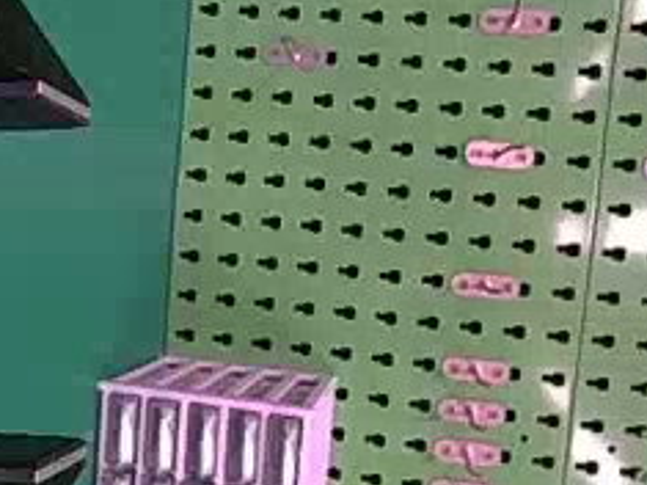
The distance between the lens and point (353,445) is 71.1 cm.
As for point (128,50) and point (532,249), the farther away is point (532,249).
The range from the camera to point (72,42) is 51.6 cm.
